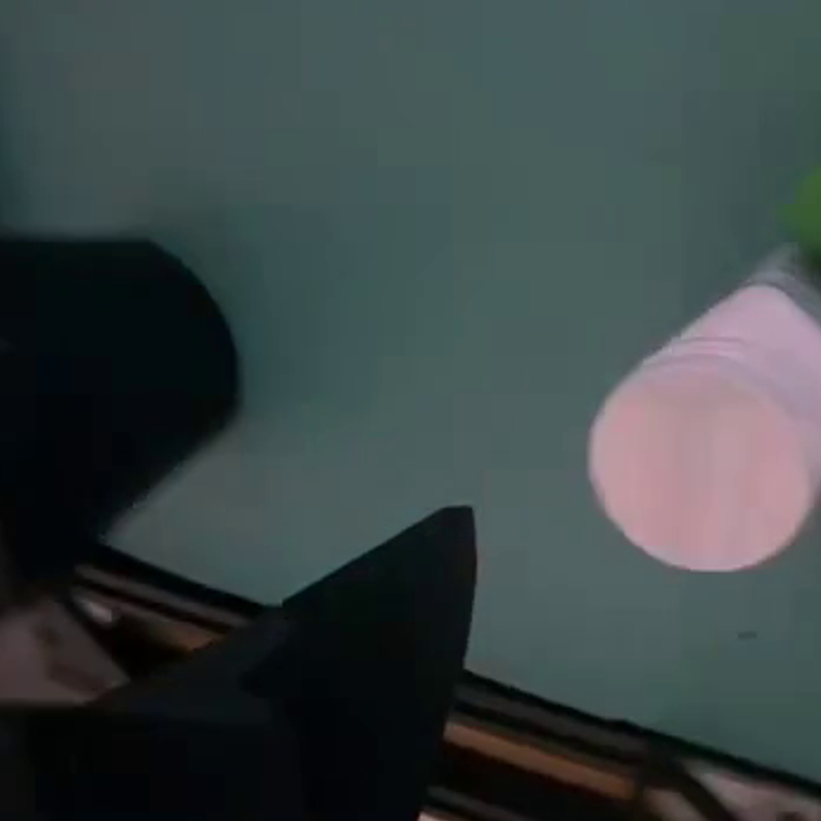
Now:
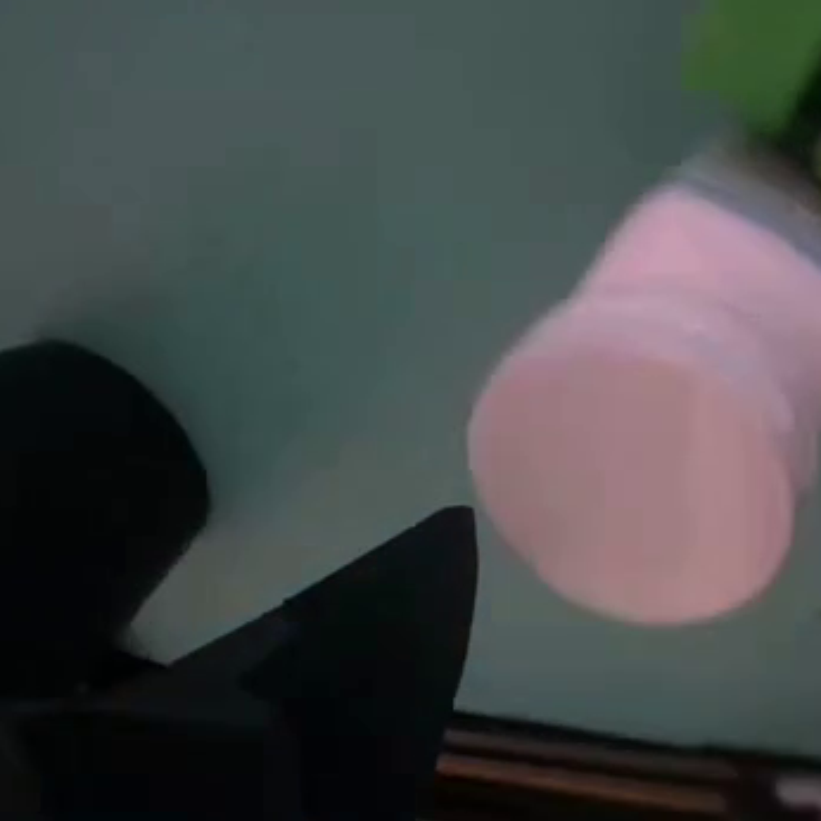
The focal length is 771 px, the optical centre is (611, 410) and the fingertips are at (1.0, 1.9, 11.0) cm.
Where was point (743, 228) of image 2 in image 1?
[806, 330]
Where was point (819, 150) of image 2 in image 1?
out of view
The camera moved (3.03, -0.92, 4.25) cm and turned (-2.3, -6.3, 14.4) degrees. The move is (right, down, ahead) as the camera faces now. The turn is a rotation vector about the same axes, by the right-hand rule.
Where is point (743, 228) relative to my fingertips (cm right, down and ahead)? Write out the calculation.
Same point in image 1: (806, 330)
Lens distortion: small
With the camera's turn undone = (806, 330) rotated by (2.3, 6.3, -14.4) degrees = (868, 237)
Shift in x = 868 - 743 = 125 px
Pixels from centre = 868 - 611 = 257 px
Depth = (focal length * move right - pixels from centre * move ahead) / shift = (771 * 3.03 - 257 * 4.25) / 125 = (2336.13 - 1092.25) / 125 = 1243.88 / 125 = 10.0 cm
Right of the camera = (x - centre x) * depth / focal length = (743 - 611) * 10.0 / 771 = 1.7 cm
Down from the camera = (y - centre y) * depth / focal length = (228 - 410) * 10.0 / 771 = -2.4 cm
From the fingertips = (right, down, depth) - fingertips = (1.7, -2.4, 10.0) - (1.0, 1.9, 11.0) = (0.7, -4.3, -1.0) cm
If I closed now, would that point be between the fingertips? no
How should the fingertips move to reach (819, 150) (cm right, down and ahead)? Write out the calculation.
Same point in image 1: out of view, so can't triangulate
Estimated depth: about 10.4 cm
Right of the camera = (x - centre x) * depth / focal length = (819 - 611) * 10.4 / 771 = 2.8 cm
Down from the camera = (y - centre y) * depth / focal length = (150 - 410) * 10.4 / 771 = -3.5 cm
From the fingertips = (right, down, depth) - fingertips = (2.8, -3.5, 10.4) - (1.0, 1.9, 11.0) = (1.8, -5.4, -0.6) cm
If I closed now, would that point be between the fingertips? no
